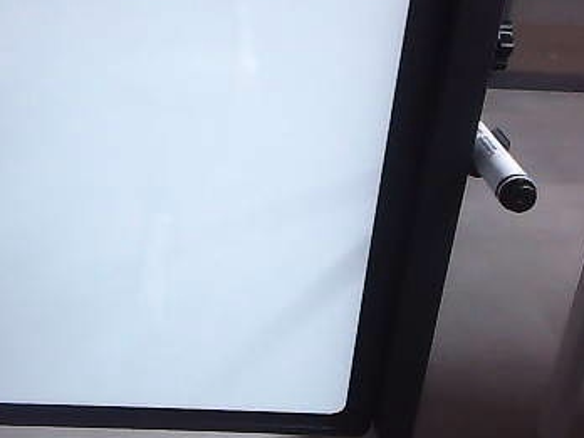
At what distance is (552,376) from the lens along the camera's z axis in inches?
54.87

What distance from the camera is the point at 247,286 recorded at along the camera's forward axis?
41.9 centimetres

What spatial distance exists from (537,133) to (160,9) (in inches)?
104.69

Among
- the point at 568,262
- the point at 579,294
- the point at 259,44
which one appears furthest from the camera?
the point at 568,262

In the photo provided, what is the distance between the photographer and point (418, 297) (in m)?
0.407

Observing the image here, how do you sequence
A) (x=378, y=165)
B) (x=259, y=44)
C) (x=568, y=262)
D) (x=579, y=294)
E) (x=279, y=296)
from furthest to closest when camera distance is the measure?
(x=568, y=262) → (x=579, y=294) → (x=279, y=296) → (x=378, y=165) → (x=259, y=44)

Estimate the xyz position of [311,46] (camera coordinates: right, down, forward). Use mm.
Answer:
(9, -80, 359)

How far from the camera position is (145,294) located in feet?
1.366

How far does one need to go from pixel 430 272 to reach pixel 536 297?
5.102 feet

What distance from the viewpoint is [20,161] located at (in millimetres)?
372

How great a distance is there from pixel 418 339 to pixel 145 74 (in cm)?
20.1

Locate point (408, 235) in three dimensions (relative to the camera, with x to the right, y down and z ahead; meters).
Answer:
(0.059, 0.009, 0.396)

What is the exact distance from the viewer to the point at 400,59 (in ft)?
1.198

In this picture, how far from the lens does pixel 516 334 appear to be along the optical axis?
1721 millimetres

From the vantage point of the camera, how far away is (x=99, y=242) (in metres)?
0.398

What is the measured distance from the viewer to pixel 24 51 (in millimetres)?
347

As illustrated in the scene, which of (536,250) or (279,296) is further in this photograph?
(536,250)

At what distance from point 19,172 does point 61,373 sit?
0.131m

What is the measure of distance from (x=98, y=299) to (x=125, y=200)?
0.065 m

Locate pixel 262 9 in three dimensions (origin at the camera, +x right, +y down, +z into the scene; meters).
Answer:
(-0.013, -0.095, 0.349)

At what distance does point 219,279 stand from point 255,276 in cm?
2.0

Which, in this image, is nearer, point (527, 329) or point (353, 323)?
point (353, 323)

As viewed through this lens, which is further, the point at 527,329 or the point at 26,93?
the point at 527,329
